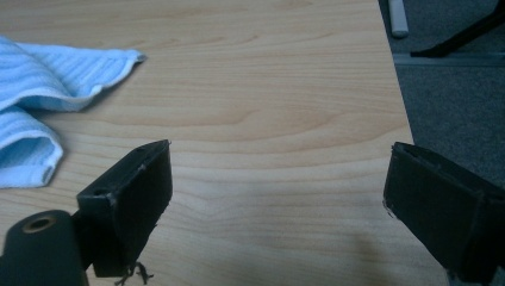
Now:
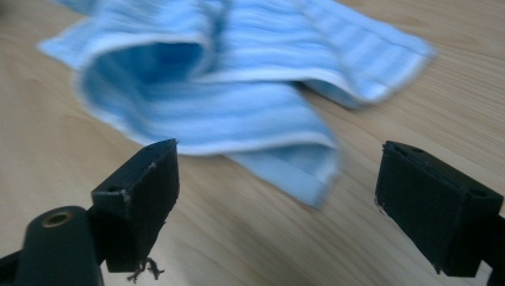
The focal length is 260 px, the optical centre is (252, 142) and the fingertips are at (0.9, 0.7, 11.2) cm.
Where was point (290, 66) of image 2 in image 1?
[9, 96]
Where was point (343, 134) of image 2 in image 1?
[79, 129]
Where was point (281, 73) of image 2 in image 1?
[3, 104]
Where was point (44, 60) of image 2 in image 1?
out of view
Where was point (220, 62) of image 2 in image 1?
out of view
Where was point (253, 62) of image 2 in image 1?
out of view
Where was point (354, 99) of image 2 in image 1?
[70, 101]
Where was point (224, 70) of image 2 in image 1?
out of view
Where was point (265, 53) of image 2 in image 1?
out of view
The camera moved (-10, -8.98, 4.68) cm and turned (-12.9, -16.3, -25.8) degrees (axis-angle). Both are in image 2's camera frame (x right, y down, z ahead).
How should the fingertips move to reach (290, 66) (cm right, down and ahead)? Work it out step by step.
In image 1: (9, 96)
Lens distortion: small
With the camera's turn undone = (9, 96) rotated by (12.9, 16.3, 25.8) degrees = (153, -32)
Disparity in x = 153 - 290 = -137 px
Pixels from centre = 153 - 252 = -99 px
Depth = (focal length * move right - pixels from centre * move ahead) / disparity = (260 * (-10) - (-99) * 4.68) / (-137) = (-2600 - (-463.32)) / (-137) = -2136.68 / (-137) = 15.6 cm
Right of the camera = (x - centre x) * depth / focal length = (290 - 252) * 15.6 / 260 = 2.3 cm
Down from the camera = (y - centre y) * depth / focal length = (66 - 142) * 15.6 / 260 = -4.6 cm
From the fingertips = (right, down, depth) - fingertips = (2.3, -4.6, 15.6) - (0.9, 0.7, 11.2) = (1.4, -5.3, 4.4) cm
Would closing now pinch that exact spot? no
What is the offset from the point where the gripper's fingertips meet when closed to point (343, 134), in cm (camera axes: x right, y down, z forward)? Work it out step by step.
In image 1: (79, 129)
Lens distortion: small
With the camera's turn undone = (79, 129) rotated by (12.9, 16.3, 25.8) degrees = (195, 21)
Disparity in x = 195 - 343 = -148 px
Pixels from centre = 195 - 252 = -57 px
Depth = (focal length * move right - pixels from centre * move ahead) / disparity = (260 * (-10) - (-57) * 4.68) / (-148) = (-2600 - (-266.76)) / (-148) = -2333.24 / (-148) = 15.8 cm
Right of the camera = (x - centre x) * depth / focal length = (343 - 252) * 15.8 / 260 = 5.5 cm
Down from the camera = (y - centre y) * depth / focal length = (134 - 142) * 15.8 / 260 = -0.5 cm
From the fingertips = (right, down, depth) - fingertips = (5.5, -0.5, 15.8) - (0.9, 0.7, 11.2) = (4.6, -1.2, 4.6) cm
Would closing now pinch that exact spot? no
